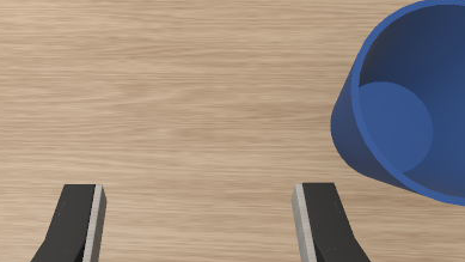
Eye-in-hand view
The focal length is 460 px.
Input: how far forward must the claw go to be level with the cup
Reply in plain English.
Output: 8.7 centimetres.
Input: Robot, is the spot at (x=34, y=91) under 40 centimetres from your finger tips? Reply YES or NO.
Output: YES
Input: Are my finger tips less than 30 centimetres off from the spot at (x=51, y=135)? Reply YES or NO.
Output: YES
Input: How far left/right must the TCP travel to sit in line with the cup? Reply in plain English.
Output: Close to 12.8 centimetres right.
